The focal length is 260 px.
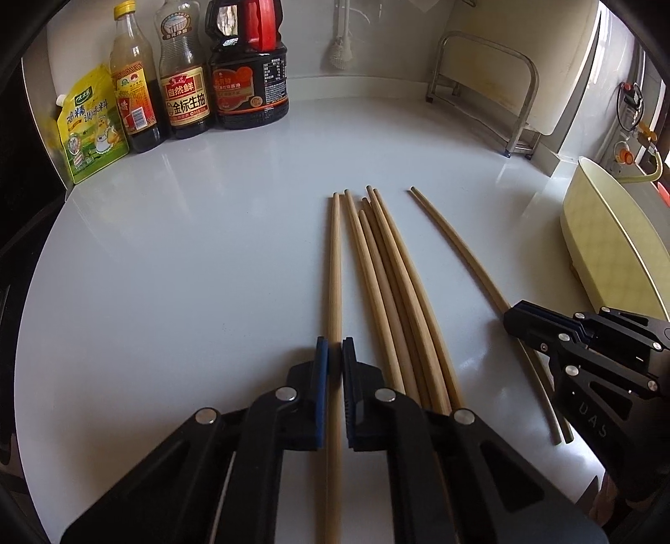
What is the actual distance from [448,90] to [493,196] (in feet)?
1.141

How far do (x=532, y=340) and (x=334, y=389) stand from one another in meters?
0.121

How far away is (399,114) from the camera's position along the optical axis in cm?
32.4

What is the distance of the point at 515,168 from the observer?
0.893 feet

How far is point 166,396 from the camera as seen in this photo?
0.109 m

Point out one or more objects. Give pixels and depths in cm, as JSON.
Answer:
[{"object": "desk", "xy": [168, 251], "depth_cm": 16.3}, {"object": "sauce bottles", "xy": [184, 84], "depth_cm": 20.4}]

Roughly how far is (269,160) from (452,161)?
0.664 ft

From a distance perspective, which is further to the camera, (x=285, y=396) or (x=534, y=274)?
(x=534, y=274)

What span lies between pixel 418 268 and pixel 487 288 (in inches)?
2.11

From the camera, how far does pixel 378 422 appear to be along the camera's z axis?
70 millimetres

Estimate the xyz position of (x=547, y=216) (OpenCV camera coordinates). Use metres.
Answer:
(0.251, -0.075, 0.218)

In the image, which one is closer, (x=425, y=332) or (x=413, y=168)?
(x=425, y=332)

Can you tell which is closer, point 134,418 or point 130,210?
point 134,418

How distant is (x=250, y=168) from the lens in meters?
0.220

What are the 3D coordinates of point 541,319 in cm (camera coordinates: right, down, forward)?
(12.0, 2.2, 11.2)

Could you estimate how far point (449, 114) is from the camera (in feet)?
1.187

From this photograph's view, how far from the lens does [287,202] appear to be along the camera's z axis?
0.193 m

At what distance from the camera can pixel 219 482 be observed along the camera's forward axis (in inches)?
2.02
